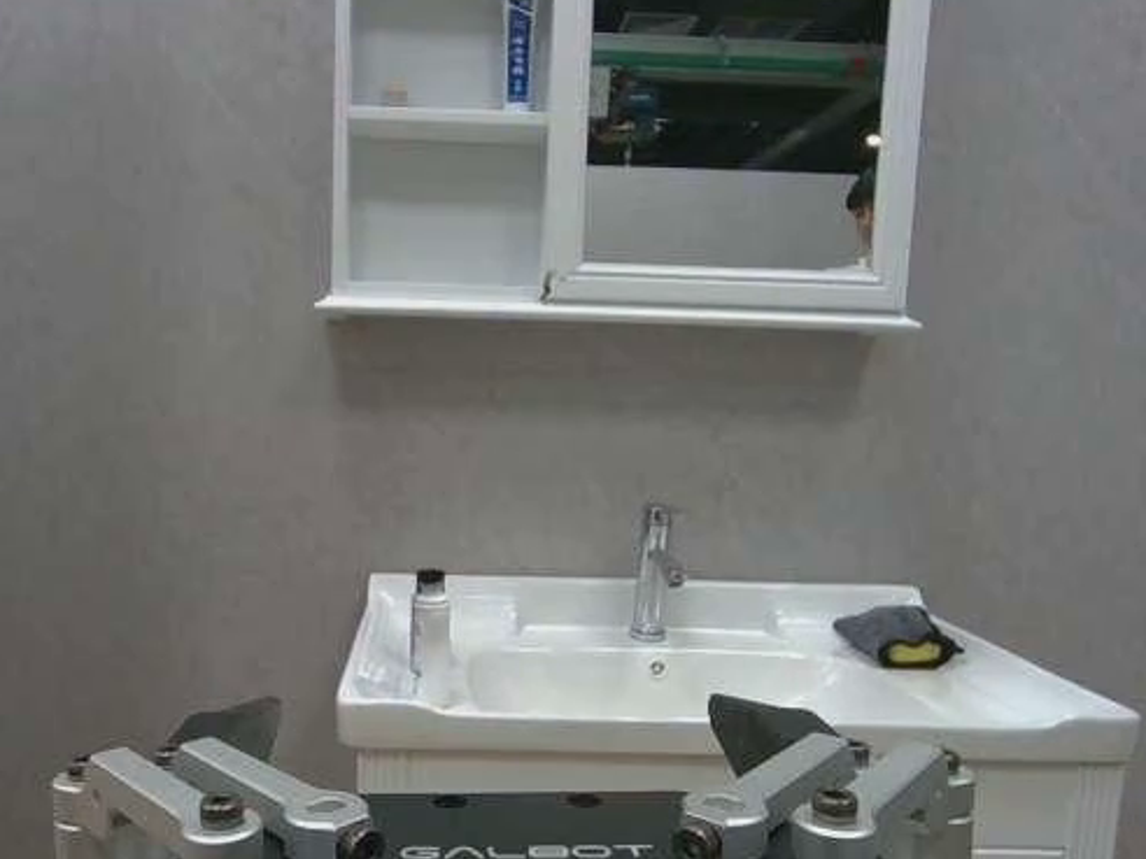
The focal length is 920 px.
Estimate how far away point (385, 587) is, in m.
1.298
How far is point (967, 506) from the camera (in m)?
1.331
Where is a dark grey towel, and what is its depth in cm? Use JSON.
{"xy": [881, 629], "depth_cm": 118.0}
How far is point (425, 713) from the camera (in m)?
0.898
